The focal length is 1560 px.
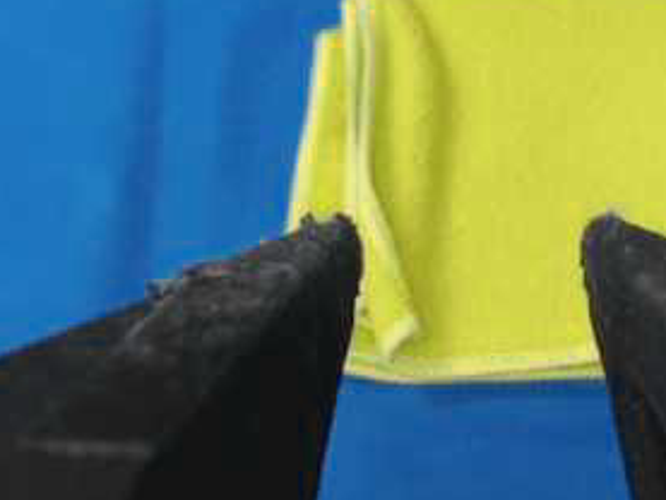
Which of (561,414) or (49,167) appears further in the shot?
(49,167)

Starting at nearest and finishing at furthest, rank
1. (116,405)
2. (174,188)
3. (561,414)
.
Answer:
(116,405) < (561,414) < (174,188)

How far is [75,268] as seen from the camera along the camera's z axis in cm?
46.7

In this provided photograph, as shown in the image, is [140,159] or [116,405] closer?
[116,405]

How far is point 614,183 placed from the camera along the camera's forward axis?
0.447 metres

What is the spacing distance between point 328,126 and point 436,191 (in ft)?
0.165

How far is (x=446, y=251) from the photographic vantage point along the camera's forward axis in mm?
434

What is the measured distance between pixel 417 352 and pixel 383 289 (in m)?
0.019

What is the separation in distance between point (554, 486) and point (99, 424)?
31.5 centimetres

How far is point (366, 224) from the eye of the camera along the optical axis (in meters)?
0.433

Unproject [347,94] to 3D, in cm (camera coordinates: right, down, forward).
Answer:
(0.4, -4.7, 47.9)

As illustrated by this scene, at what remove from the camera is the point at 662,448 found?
129 millimetres

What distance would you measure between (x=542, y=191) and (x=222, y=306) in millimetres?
340

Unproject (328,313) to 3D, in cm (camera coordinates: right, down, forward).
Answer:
(0.0, 0.5, 13.4)

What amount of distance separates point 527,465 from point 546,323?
40 millimetres

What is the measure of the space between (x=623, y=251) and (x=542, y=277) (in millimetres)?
293

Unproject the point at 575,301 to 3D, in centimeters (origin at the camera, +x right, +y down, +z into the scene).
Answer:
(6.6, 1.4, 42.0)

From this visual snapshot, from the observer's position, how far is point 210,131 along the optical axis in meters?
0.502

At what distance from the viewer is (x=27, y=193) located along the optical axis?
49.2 cm

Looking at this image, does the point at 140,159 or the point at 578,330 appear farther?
the point at 140,159

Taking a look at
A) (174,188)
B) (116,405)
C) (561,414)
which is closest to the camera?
(116,405)

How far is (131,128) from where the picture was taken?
0.507m

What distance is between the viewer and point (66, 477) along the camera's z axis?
84mm
